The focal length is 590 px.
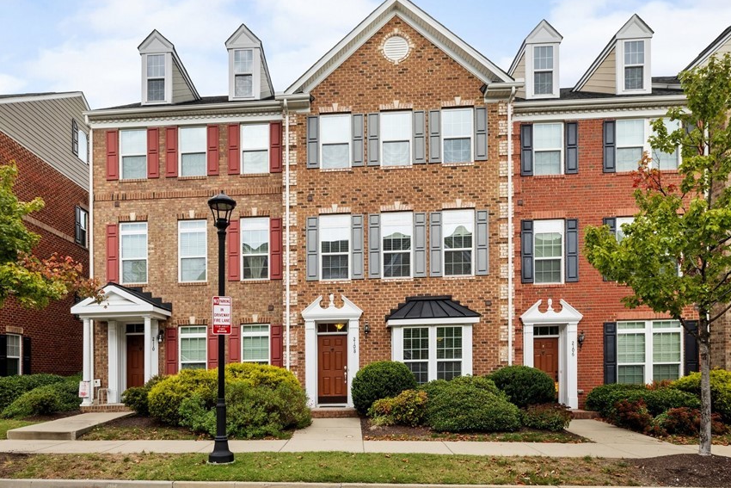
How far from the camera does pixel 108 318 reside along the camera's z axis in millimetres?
17295

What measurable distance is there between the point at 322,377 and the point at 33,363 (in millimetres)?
10818

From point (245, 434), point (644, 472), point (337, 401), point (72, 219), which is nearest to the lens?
point (644, 472)

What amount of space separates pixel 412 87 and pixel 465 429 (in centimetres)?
1017

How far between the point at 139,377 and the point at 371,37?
510 inches

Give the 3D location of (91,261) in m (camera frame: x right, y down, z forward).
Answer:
(-8.77, 0.55, 18.22)

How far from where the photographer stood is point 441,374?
17034 millimetres

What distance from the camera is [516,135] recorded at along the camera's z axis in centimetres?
1851

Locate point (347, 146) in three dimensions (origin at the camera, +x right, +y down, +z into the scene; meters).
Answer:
(-0.58, -2.98, 18.01)

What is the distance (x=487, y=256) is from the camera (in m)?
17.6

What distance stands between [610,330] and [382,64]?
10.6 m

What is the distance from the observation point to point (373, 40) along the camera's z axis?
59.3 ft

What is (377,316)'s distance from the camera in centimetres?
1748

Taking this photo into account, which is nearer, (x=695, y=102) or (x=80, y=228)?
(x=695, y=102)

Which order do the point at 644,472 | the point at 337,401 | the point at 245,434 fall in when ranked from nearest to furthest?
the point at 644,472 < the point at 245,434 < the point at 337,401

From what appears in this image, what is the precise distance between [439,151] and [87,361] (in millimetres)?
12376

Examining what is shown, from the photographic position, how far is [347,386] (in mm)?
17309

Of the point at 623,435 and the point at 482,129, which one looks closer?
the point at 623,435

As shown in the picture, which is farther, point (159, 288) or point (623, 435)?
point (159, 288)

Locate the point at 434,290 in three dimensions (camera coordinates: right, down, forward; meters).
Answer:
(2.04, 1.38, 17.53)

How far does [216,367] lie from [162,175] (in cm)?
637

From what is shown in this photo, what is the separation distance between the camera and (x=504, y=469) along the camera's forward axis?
9657mm

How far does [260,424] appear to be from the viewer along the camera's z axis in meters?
12.3
